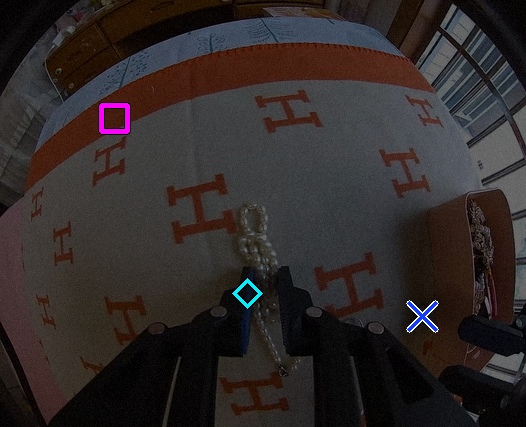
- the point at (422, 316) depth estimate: 11 cm
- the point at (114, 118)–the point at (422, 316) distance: 35 cm
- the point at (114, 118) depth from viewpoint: 16 cm
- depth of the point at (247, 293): 9 cm
